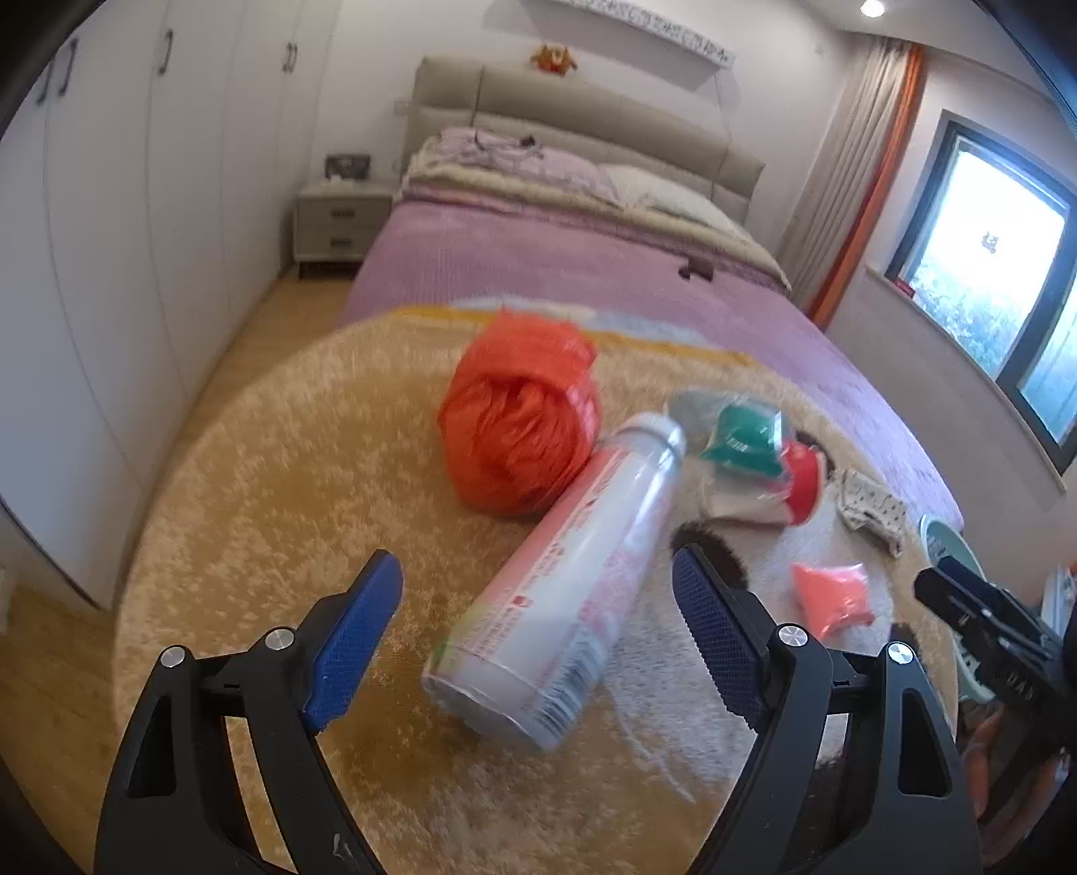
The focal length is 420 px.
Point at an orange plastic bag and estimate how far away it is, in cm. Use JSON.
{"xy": [519, 418], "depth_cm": 16.0}
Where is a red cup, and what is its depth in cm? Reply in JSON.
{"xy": [802, 482], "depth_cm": 20.4}
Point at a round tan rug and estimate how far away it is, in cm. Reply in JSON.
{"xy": [283, 472], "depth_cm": 17.1}
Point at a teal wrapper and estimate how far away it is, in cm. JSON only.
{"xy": [741, 438], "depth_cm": 20.8}
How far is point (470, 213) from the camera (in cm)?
114.4
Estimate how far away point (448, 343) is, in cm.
26.7
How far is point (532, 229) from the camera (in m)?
1.161
